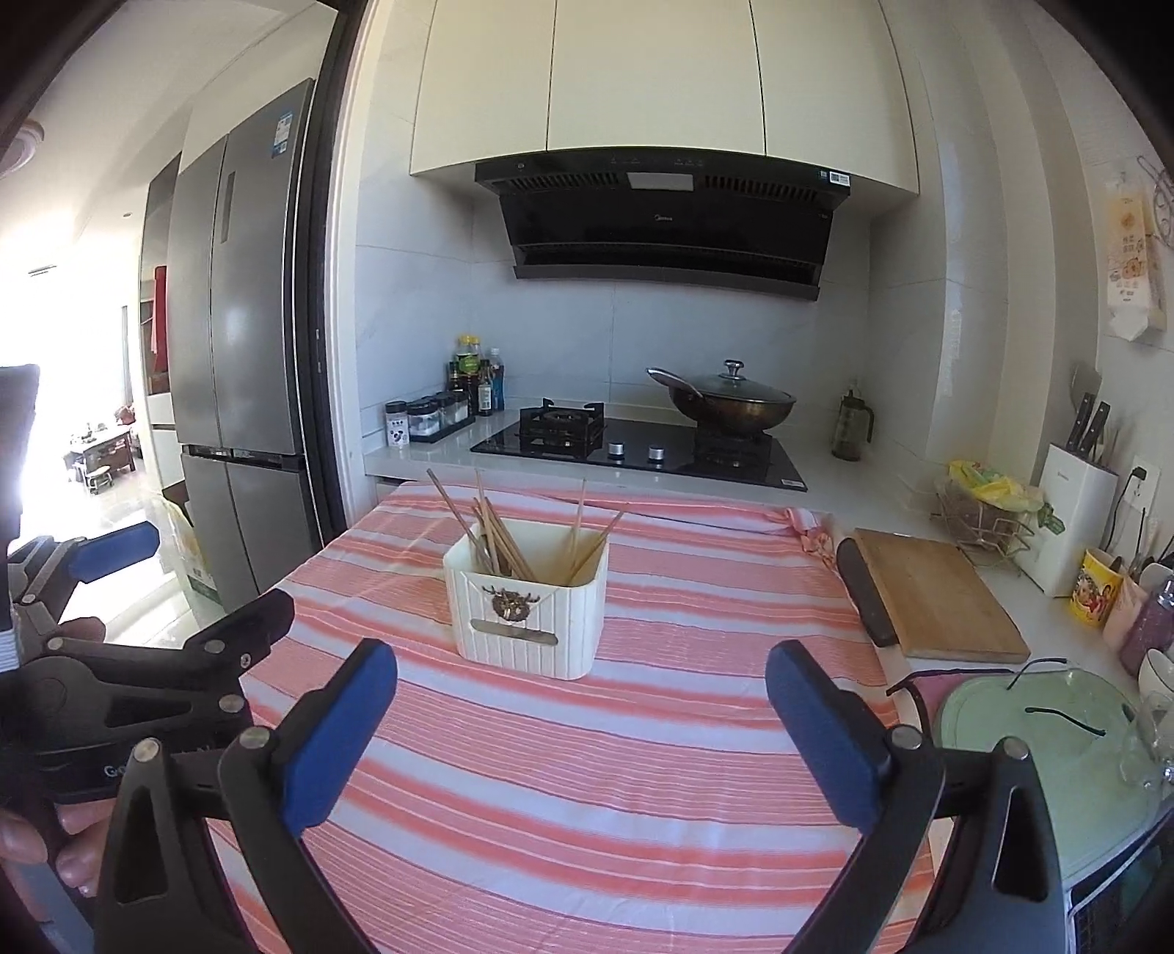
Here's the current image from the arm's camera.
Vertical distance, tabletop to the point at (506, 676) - 0 mm
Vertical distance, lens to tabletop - 367 mm
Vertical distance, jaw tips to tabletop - 280 mm
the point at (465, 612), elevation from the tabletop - 71 mm
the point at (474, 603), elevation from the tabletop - 86 mm
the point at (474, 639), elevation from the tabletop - 34 mm
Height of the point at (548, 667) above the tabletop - 15 mm
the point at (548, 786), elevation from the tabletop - 0 mm
